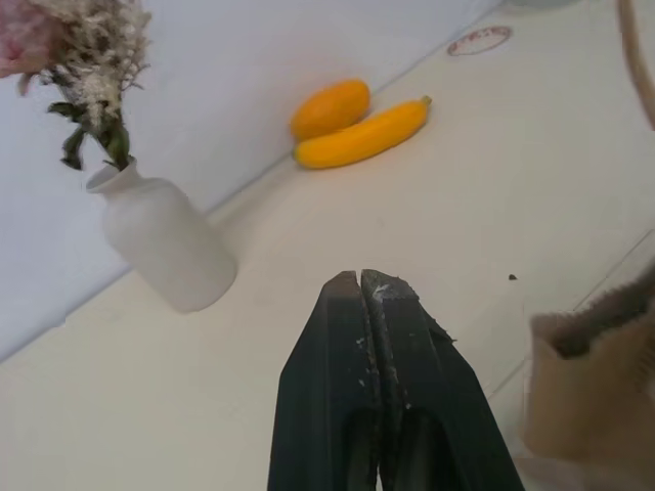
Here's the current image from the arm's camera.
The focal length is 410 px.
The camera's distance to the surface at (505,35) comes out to 22 in.
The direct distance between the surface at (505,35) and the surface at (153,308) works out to 22 in.
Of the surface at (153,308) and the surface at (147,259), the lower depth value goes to the surface at (147,259).
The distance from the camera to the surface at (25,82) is 10 in.
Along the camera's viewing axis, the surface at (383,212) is 15 in out.
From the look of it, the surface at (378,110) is 21 in from the camera.
